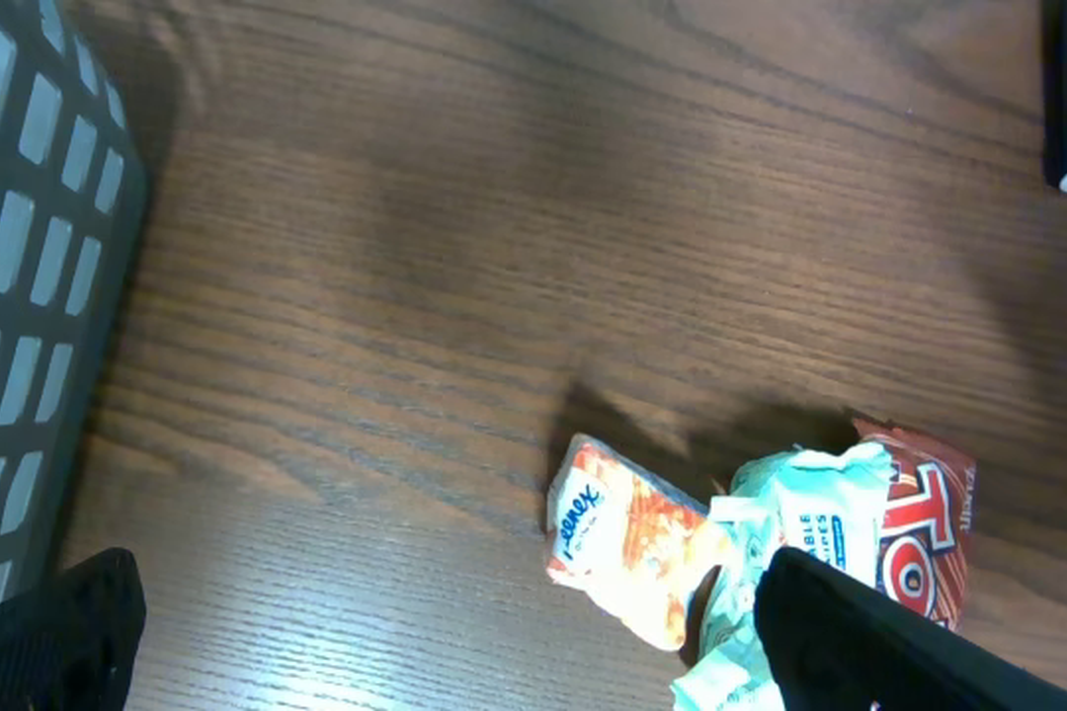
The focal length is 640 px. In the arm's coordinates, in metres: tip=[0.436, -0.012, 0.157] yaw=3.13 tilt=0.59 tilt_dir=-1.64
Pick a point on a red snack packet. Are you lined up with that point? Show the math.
Red snack packet: pixel (923, 569)
Spot straight below the gripper: (430, 495)
Error right in the image ≈ 0.185 m
Error up in the image ≈ -0.026 m
Image right, in the arm's axes = (cos(yaw), sin(yaw)) = (cos(3.13), sin(3.13)) = (-1.000, 0.012)
Image up, in the arm's axes = (-sin(yaw), cos(yaw)) = (-0.012, -1.000)
Move = error right * image right + error up * image up = 0.185 * (-1.000, 0.012) + (-0.026) * (-0.012, -1.000) = (-0.185, 0.028) m
Target = tip + move = (0.436, -0.012) + (-0.185, 0.028) = (0.251, 0.016) m
Length of the move = sqrt((-0.185)^2 + 0.028^2) = 0.187 m
Lined up (within 0.02 m)? 0.187 >= 0.02, so no
